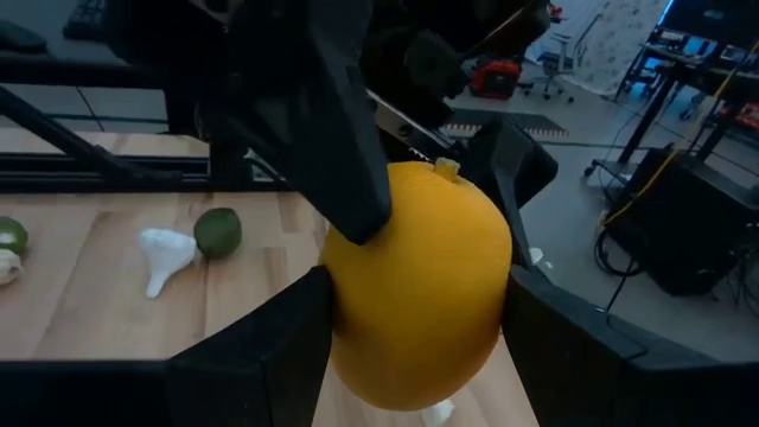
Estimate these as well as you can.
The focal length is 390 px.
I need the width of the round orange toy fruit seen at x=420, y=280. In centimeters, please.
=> 4
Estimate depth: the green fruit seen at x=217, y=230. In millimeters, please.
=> 452
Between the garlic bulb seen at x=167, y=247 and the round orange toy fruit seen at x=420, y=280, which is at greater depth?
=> garlic bulb
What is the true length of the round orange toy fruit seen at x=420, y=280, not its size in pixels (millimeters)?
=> 63
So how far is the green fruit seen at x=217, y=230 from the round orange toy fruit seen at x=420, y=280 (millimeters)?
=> 418
